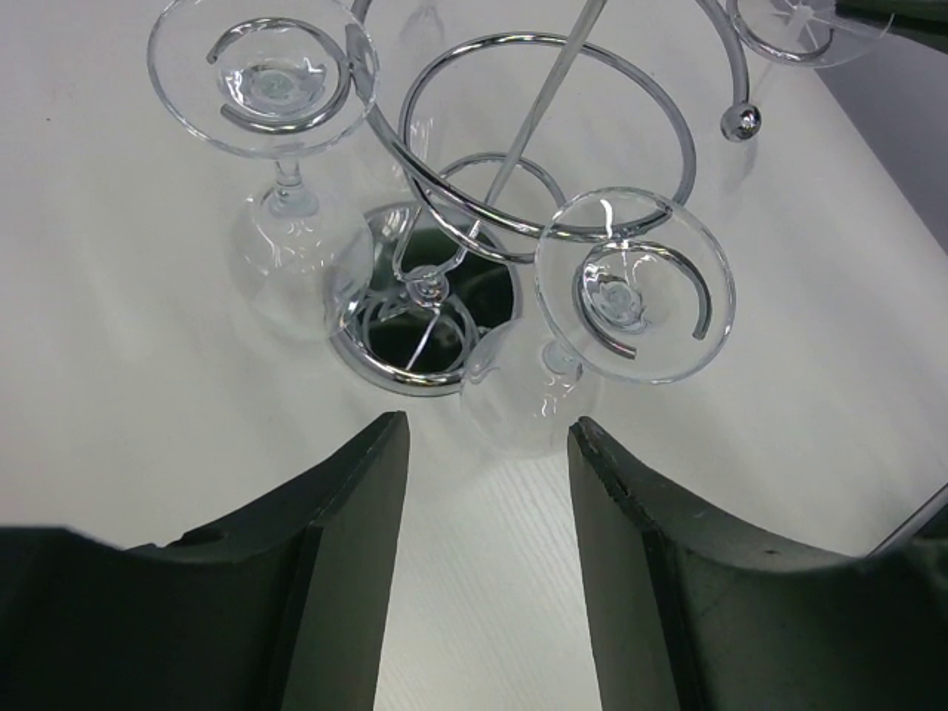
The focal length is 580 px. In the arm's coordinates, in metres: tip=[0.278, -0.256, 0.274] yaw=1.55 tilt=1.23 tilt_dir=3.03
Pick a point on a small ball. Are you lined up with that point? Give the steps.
Small ball: pixel (742, 119)
Spot straight below the gripper: (391, 511)
Offset right in the image ≈ 0.093 m
Offset up in the image ≈ 0.117 m
Image right, in the arm's axes = (cos(yaw), sin(yaw)) = (cos(1.55), sin(1.55)) = (0.021, 1.000)
Image up, in the arm's axes = (-sin(yaw), cos(yaw)) = (-1.000, 0.021)
Move = offset right × image right + offset up × image up = 0.093 × (0.021, 1.000) + 0.117 × (-1.000, 0.021) = (-0.115, 0.095) m
Goal = tip + move = (0.278, -0.256) + (-0.115, 0.095) = (0.163, -0.161) m
Distance to move = √((-0.115)² + 0.095²) = 0.149 m
Lined up (within 0.02 m)? 0.149 ≥ 0.02, so no
